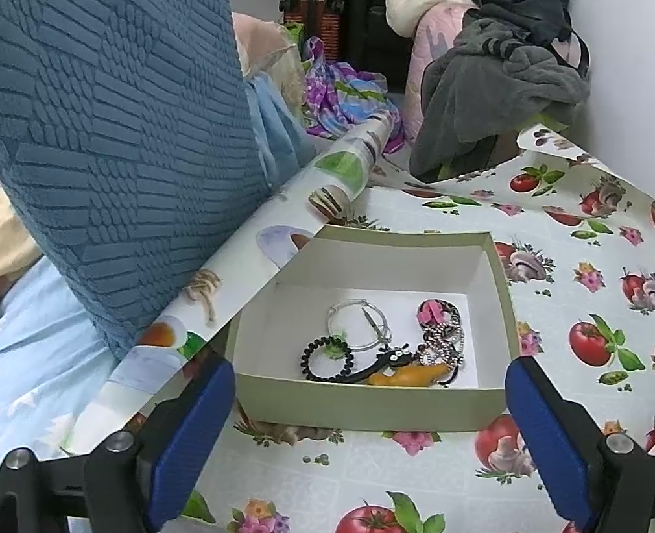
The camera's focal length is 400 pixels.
nearest to cam (the fruit-print cloth @ (602, 293)|the pale green open box @ (375, 407)):
pale green open box
the surface at (356, 82) z-depth (m):
1.431
distance camera to the surface at (64, 132) (m):
0.189
sensor-to-surface at (151, 380) distance (m):
0.219
